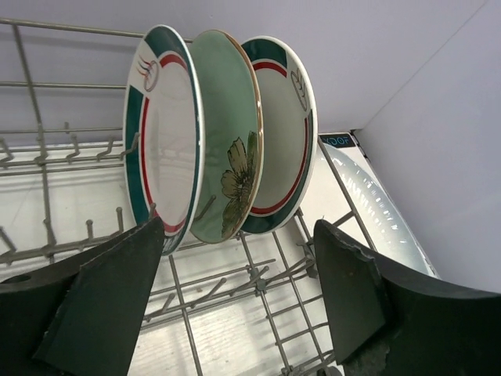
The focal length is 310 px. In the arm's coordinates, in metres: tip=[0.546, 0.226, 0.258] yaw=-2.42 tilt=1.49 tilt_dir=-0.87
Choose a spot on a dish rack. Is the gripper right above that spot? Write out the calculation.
Dish rack: pixel (202, 301)
Spot straight below the gripper: (181, 315)
Error right in the picture ≈ 0.021 m
Error up in the picture ≈ 0.016 m
Picture right, in the arm's axes = (cos(yaw), sin(yaw)) = (cos(-2.42), sin(-2.42)) = (-0.751, -0.661)
Picture up, in the arm's axes = (-sin(yaw), cos(yaw)) = (0.661, -0.751)
Move = error right * picture right + error up * picture up = 0.021 * (-0.751, -0.661) + 0.016 * (0.661, -0.751) = (-0.005, -0.026) m
New position = tip + move = (0.546, 0.226) + (-0.005, -0.026) = (0.541, 0.200) m
Length of the move = sqrt((-0.005)^2 + (-0.026)^2) = 0.026 m
Lined up (within 0.02 m)? 0.026 >= 0.02, so no
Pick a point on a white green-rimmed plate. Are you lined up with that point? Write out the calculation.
White green-rimmed plate: pixel (164, 113)
Spot straight below the gripper: (181, 315)
Error right in the picture ≈ -0.053 m
Error up in the picture ≈ 0.158 m
Picture right, in the arm's axes = (cos(yaw), sin(yaw)) = (cos(-2.42), sin(-2.42)) = (-0.751, -0.661)
Picture up, in the arm's axes = (-sin(yaw), cos(yaw)) = (0.661, -0.751)
Move = error right * picture right + error up * picture up = -0.053 * (-0.751, -0.661) + 0.158 * (0.661, -0.751) = (0.144, -0.084) m
New position = tip + move = (0.546, 0.226) + (0.144, -0.084) = (0.690, 0.142) m
Length of the move = sqrt(0.144^2 + (-0.084)^2) = 0.167 m
Lined up (within 0.02 m)? 0.167 >= 0.02, so no
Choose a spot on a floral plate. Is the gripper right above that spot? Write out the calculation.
Floral plate: pixel (227, 76)
Spot straight below the gripper: (181, 315)
Error right in the picture ≈ -0.006 m, ignoring height (the point only appears right of the landing spot because of the viewpoint)
Error up in the picture ≈ 0.155 m
Picture right, in the arm's axes = (cos(yaw), sin(yaw)) = (cos(-2.42), sin(-2.42)) = (-0.751, -0.661)
Picture up, in the arm's axes = (-sin(yaw), cos(yaw)) = (0.661, -0.751)
Move = error right * picture right + error up * picture up = -0.006 * (-0.751, -0.661) + 0.155 * (0.661, -0.751) = (0.107, -0.112) m
New position = tip + move = (0.546, 0.226) + (0.107, -0.112) = (0.653, 0.114) m
Length of the move = sqrt(0.107^2 + (-0.112)^2) = 0.155 m
Lined up (within 0.02 m)? 0.155 >= 0.02, so no
